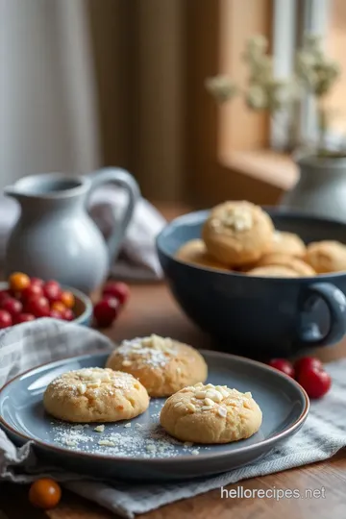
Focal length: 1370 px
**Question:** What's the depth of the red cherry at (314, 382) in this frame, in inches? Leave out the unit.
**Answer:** 37.5

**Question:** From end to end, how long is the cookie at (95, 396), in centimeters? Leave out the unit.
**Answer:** 6.6

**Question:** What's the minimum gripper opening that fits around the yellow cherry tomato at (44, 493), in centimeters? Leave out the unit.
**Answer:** 1.9

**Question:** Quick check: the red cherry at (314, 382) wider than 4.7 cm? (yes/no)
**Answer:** no

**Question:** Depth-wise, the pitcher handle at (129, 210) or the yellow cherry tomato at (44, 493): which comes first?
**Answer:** yellow cherry tomato

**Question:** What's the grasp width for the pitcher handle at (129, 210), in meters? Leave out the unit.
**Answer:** 0.044

